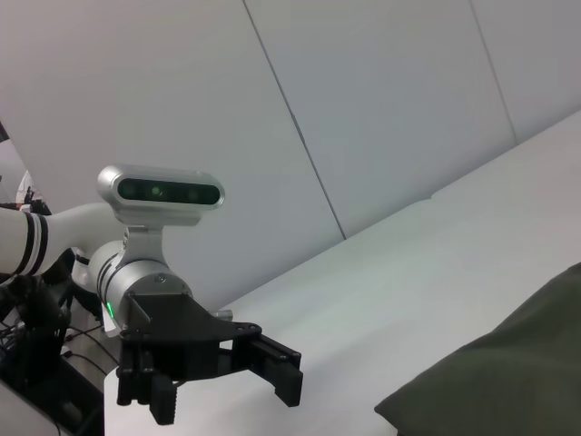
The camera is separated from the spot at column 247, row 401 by 0.570 m.
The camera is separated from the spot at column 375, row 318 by 0.619 m.
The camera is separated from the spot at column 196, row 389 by 0.650 m.
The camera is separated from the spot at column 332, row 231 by 0.968 m.
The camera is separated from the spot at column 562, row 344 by 0.422 m.
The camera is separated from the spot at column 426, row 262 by 0.707 m.
